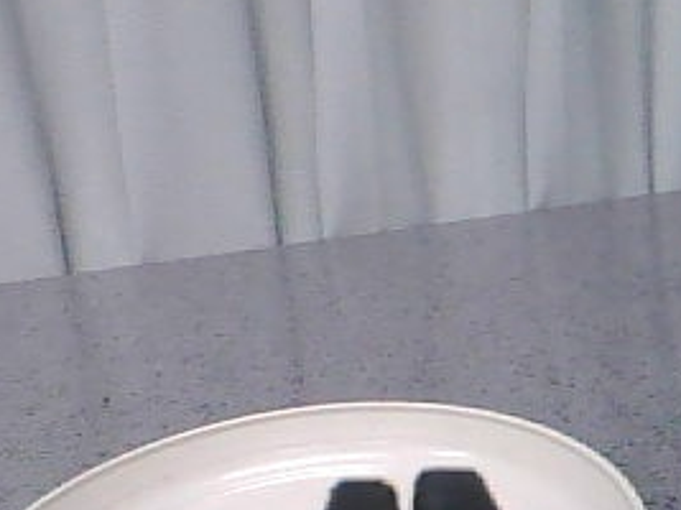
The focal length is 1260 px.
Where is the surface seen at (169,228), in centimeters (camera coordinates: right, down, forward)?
(-10.5, -1.6, 78.7)

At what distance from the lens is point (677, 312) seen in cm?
59.1

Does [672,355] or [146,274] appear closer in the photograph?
[672,355]

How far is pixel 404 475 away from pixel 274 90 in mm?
396

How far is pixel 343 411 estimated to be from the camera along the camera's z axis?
0.460 meters

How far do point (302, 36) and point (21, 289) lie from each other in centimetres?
22.8

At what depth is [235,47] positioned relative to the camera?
2.507 feet

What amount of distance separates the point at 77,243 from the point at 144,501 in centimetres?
38.6

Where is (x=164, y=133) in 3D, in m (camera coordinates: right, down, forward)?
(-0.106, -0.073, 0.768)

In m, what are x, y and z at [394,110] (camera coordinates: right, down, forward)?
(0.034, -0.089, 0.782)

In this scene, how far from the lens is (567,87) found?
0.780 meters

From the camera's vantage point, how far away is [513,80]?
31.15 inches

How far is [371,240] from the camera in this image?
0.782 m

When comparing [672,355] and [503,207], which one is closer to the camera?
[672,355]

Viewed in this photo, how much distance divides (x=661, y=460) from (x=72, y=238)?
451mm

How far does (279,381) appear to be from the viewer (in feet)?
1.872

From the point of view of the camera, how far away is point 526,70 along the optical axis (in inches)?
30.95

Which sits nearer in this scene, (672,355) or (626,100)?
(672,355)

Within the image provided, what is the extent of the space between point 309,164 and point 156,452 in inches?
14.68

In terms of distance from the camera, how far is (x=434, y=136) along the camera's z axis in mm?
801

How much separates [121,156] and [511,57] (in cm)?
24.9
